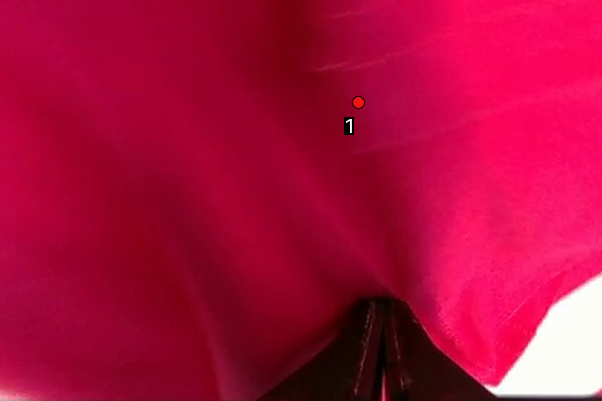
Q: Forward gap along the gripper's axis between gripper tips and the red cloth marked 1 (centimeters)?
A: 2.8
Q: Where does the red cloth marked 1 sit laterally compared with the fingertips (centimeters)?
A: 0.6 to the left
